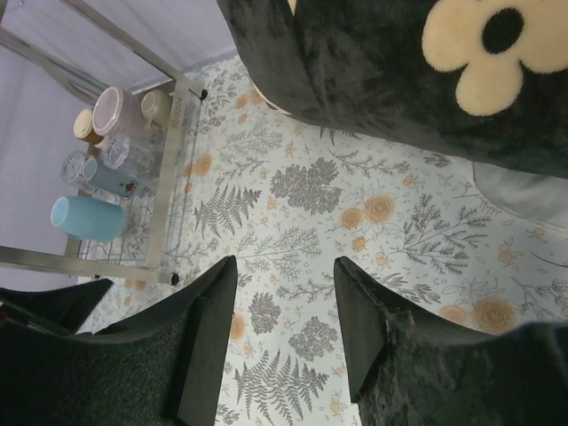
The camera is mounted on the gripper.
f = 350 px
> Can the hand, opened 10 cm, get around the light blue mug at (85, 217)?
yes
